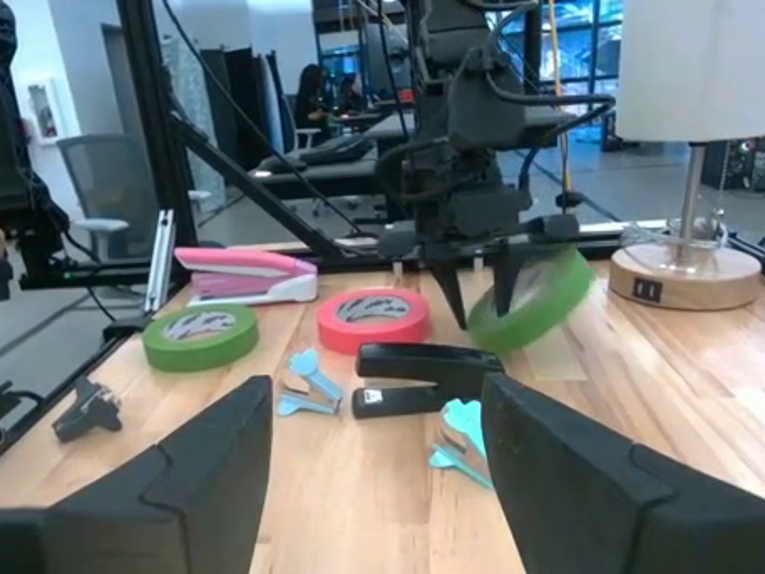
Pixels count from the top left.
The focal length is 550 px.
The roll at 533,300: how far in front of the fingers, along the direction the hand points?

13.3 inches

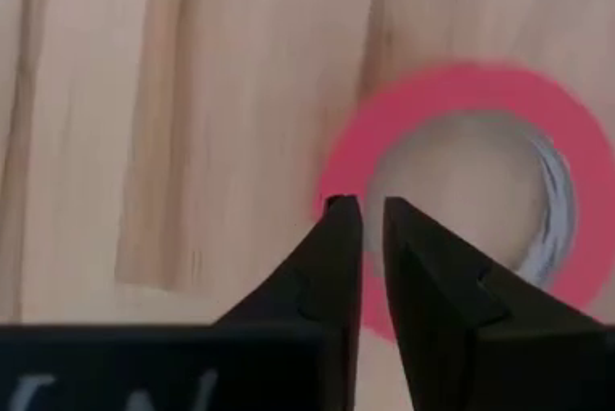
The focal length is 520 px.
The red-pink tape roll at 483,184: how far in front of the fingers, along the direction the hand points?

4.2 inches

